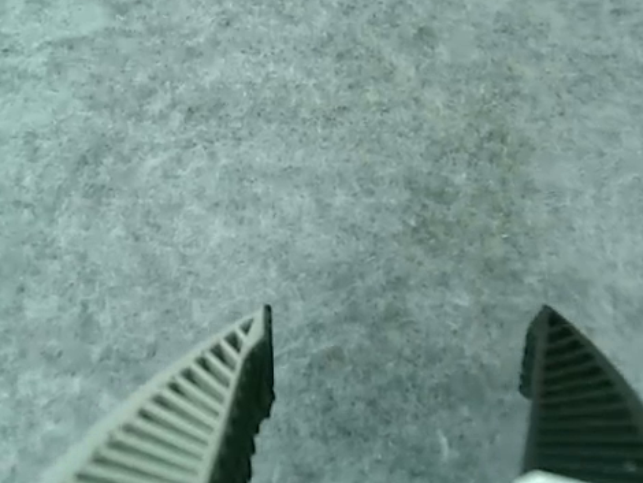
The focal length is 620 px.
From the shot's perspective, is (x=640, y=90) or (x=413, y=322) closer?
(x=413, y=322)

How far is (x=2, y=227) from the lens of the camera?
0.186 metres

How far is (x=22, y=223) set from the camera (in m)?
0.187

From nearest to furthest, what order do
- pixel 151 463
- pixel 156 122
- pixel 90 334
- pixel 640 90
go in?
1. pixel 151 463
2. pixel 90 334
3. pixel 156 122
4. pixel 640 90

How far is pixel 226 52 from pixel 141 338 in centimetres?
10.0

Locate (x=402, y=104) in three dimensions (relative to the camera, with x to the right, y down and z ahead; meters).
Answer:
(0.028, -0.048, 0.213)

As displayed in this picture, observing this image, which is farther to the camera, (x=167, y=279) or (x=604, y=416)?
(x=167, y=279)

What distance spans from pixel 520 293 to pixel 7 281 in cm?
15.4

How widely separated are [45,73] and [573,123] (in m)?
0.181

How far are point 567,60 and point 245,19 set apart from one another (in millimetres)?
119

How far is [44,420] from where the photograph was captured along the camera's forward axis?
17.2 cm

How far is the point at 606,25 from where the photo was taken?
0.233 metres

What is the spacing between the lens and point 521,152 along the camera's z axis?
0.694 feet

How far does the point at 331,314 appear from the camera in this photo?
7.40 inches

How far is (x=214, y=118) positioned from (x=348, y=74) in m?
0.049

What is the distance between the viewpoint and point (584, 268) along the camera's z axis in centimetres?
20.1

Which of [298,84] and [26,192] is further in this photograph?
[298,84]

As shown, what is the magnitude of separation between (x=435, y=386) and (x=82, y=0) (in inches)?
6.82

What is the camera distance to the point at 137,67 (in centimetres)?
20.7

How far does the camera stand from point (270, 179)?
199mm

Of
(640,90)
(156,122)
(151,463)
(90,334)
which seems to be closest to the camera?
(151,463)

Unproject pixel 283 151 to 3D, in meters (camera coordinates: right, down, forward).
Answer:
(-0.012, -0.030, 0.203)

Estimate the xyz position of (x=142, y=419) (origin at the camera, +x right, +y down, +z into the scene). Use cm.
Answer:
(-2.7, 2.6, 9.4)
